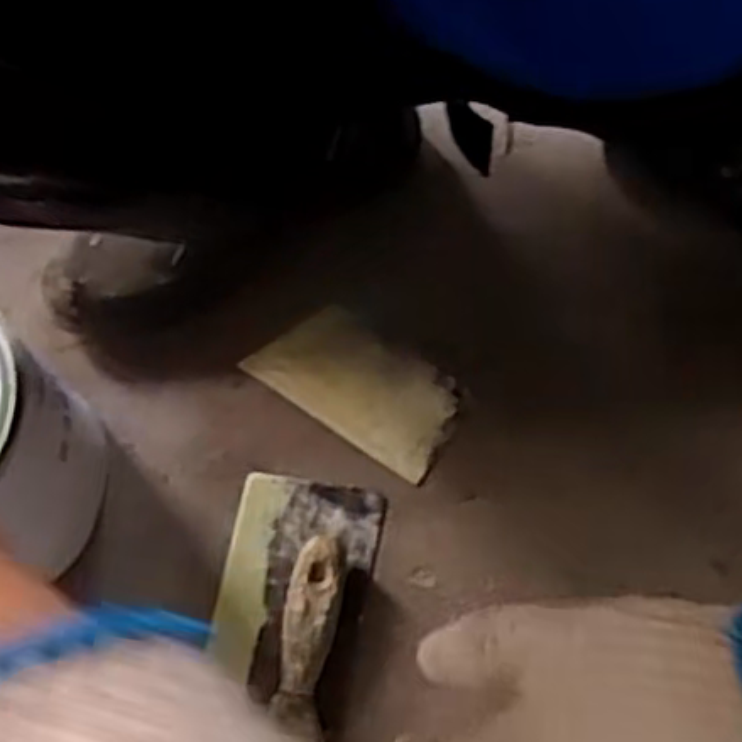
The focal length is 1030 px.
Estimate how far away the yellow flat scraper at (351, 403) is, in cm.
69.4
